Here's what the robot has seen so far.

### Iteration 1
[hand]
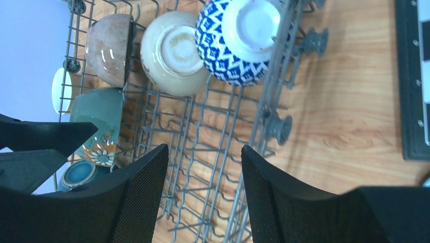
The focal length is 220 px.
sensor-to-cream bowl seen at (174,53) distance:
25.9 centimeters
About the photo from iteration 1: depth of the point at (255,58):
22.0 centimeters

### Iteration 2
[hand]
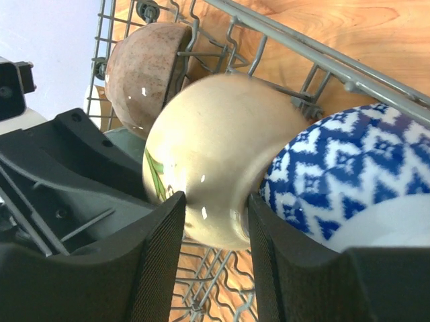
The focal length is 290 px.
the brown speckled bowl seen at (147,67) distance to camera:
25.5 centimeters

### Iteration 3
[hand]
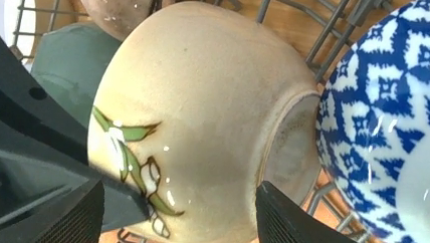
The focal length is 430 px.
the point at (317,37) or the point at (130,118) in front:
The point at (130,118)
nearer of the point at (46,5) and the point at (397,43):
The point at (397,43)
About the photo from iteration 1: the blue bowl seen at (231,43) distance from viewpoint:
21.4 centimeters
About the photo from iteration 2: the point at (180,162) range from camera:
15.1 centimeters
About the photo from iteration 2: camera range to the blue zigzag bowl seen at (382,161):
10.2 centimeters
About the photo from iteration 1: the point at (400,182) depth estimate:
21.1 centimeters
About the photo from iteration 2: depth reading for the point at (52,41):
59.9 centimeters
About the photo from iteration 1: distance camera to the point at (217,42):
22.0 centimeters
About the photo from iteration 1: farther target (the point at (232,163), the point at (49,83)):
The point at (49,83)
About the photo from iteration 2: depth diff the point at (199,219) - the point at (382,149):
4.9 centimeters
